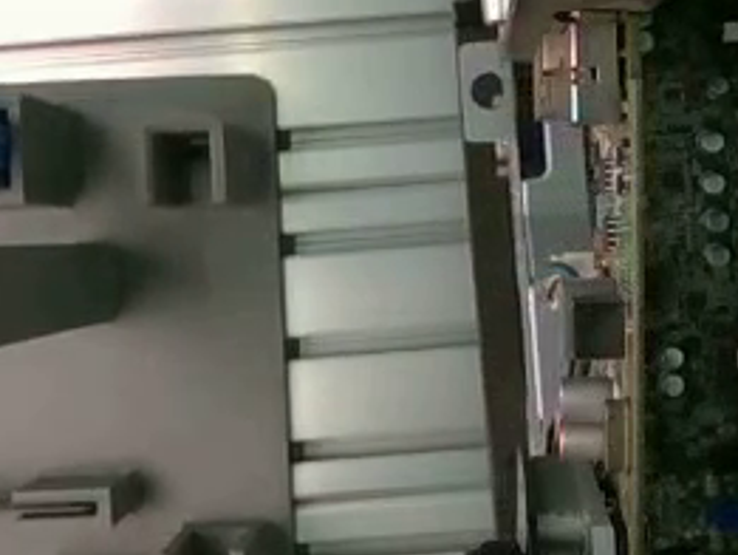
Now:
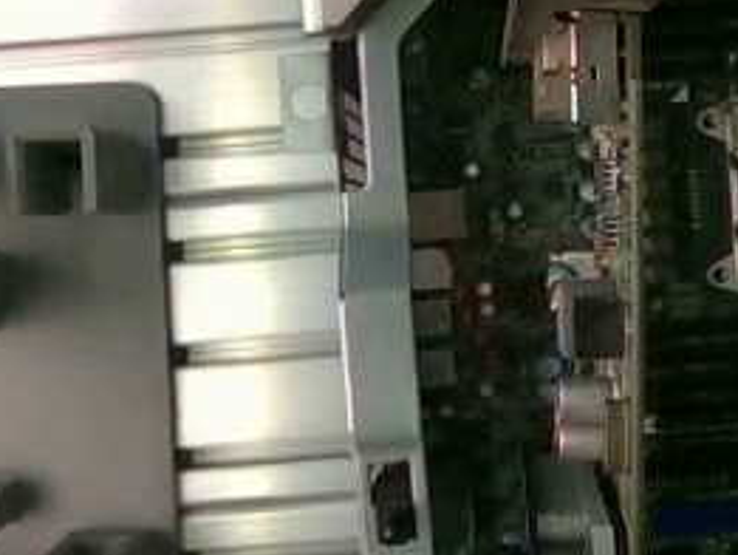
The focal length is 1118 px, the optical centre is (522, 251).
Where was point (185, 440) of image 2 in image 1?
[299, 432]
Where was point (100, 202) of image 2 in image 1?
[228, 194]
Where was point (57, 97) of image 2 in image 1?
[181, 89]
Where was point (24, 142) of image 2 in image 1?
[154, 134]
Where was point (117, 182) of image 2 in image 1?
[244, 174]
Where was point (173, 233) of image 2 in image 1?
[288, 226]
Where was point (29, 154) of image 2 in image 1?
[157, 146]
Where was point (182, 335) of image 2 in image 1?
[297, 327]
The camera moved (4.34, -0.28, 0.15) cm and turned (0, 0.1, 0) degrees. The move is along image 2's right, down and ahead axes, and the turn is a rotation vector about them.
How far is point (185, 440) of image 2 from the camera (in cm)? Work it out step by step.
Match in image 1: (299, 432)
Lens distortion: small
Without the rotation = (299, 432) rotated by (0, -0.1, 0) degrees = (297, 432)
Disparity in x = 297 - 185 = 112 px
Pixels from centre = 297 - 522 = -225 px
Depth = (focal length * move right - pixels from centre * move ahead) / disparity = (1118 * 4.34 - (-225) * 0.15) / 112 = (4852.12 - (-33.75)) / 112 = 4885.87 / 112 = 43.6 cm
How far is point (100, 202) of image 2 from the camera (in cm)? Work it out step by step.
Match in image 1: (228, 194)
Lens distortion: small
Without the rotation = (228, 194) rotated by (0, -0.1, 0) degrees = (226, 194)
Disparity in x = 226 - 100 = 126 px
Pixels from centre = 226 - 522 = -296 px
Depth = (focal length * move right - pixels from centre * move ahead) / disparity = (1118 * 4.34 - (-296) * 0.15) / 126 = (4852.12 - (-44.4)) / 126 = 4896.52 / 126 = 38.9 cm
